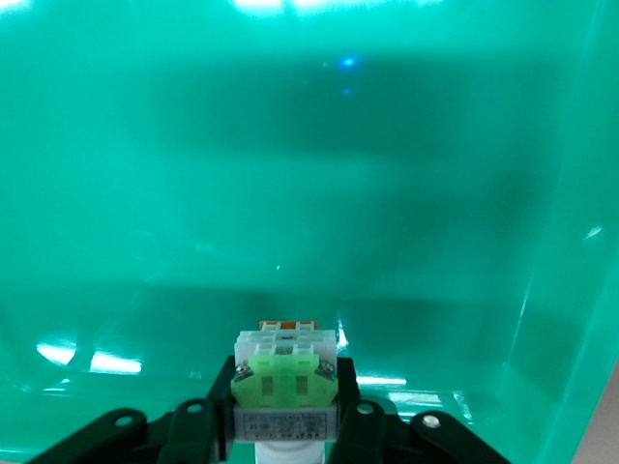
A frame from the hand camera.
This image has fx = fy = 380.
[request] Between the white-bodied green button at [285, 379] and the tray floor at [309, 193], which is at greater depth?
[reply] the tray floor
[request] Report the depth value at the spot at pixel [363, 86].
[reply] 0.132 m
[request] The spot at pixel [363, 86] to the tray floor at [309, 193], how far?
[reply] 0.045 m
[request] What's the camera depth reading for the spot at pixel [329, 82]?
[reply] 0.132 m
[request] Estimate depth: the spot at pixel [37, 64].
[reply] 0.140 m
[request] Estimate the camera's range to the spot at pixel [381, 77].
[reply] 0.130 m
